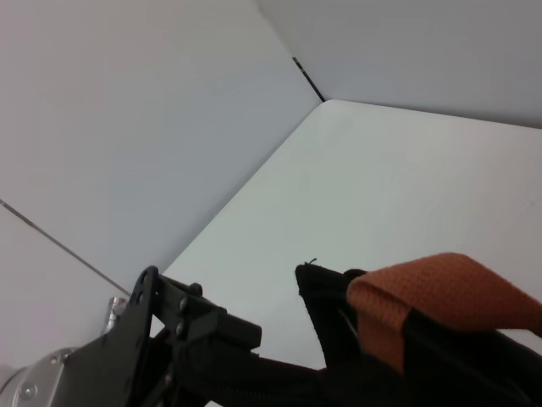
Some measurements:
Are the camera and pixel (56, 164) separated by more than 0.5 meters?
Yes.
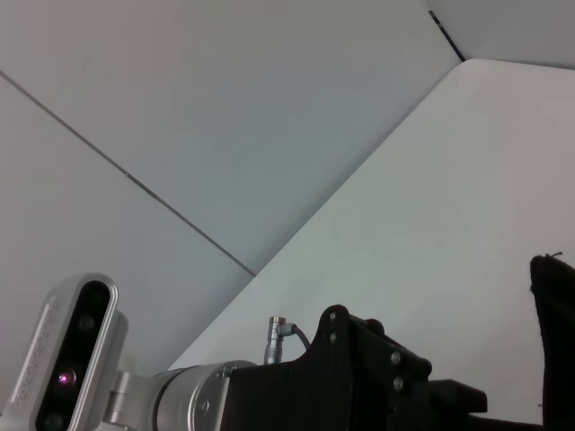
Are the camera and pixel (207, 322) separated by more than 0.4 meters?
Yes.
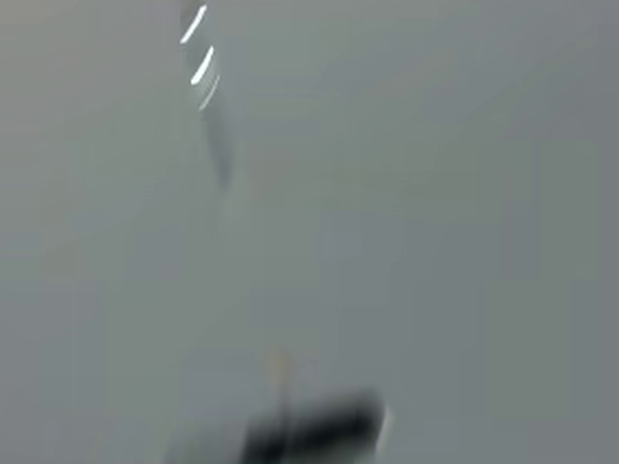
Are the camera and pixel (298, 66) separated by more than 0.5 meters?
Yes.
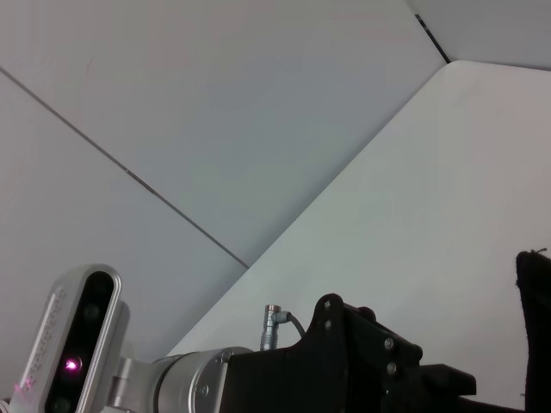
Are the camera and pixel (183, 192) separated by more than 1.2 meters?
No.
